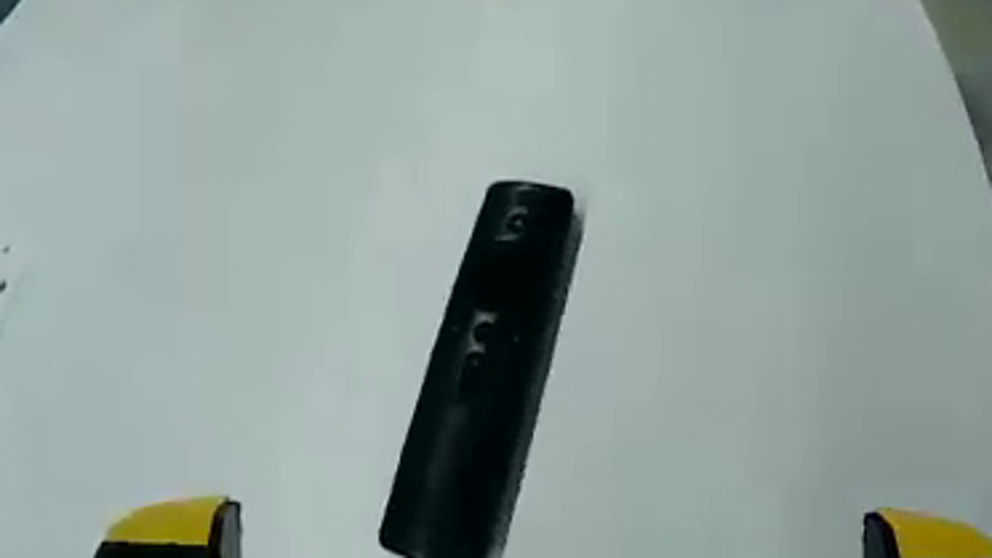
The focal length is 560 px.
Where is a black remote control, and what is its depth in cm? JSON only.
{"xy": [484, 375], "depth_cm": 19.1}
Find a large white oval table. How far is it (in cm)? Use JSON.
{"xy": [742, 81], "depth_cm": 27.0}
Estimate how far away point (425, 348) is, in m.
0.212
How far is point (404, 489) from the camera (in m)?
0.173
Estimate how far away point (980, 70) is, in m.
0.253
